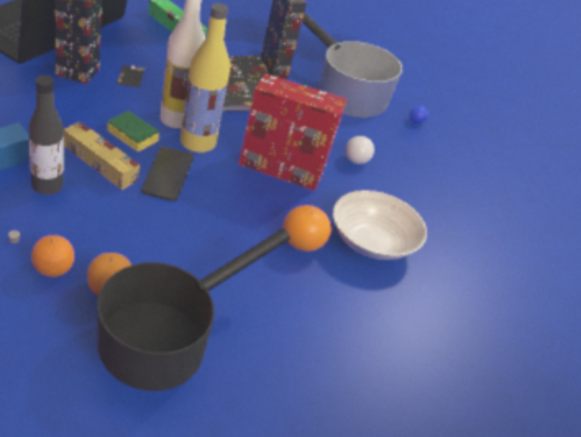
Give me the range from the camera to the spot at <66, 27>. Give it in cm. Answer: 143
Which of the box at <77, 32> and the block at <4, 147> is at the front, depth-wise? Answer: block
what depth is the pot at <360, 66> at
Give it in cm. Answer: 173
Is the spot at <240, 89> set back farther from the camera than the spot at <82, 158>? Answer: yes
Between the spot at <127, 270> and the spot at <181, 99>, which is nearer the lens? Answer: spot at <127, 270>
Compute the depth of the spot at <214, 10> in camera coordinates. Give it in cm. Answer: 124
